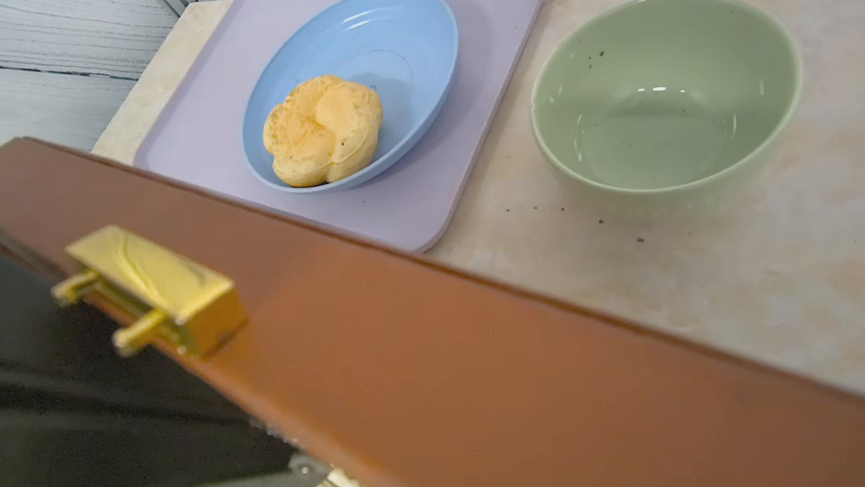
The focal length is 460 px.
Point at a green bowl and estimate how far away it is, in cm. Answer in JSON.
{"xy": [664, 102], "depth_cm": 25.9}
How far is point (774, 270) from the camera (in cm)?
21.8
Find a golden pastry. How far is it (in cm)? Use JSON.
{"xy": [321, 128], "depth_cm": 33.5}
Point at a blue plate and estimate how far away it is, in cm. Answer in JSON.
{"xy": [381, 40], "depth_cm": 39.2}
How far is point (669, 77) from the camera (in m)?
0.252
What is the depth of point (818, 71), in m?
0.250
